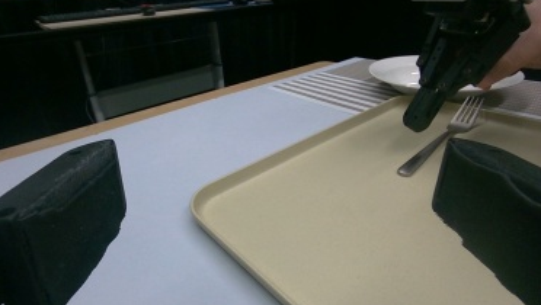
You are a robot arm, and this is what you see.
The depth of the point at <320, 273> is 21.1 centimetres.
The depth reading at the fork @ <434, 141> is 36.6 centimetres.
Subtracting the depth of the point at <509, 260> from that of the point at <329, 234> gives 17.1 centimetres.
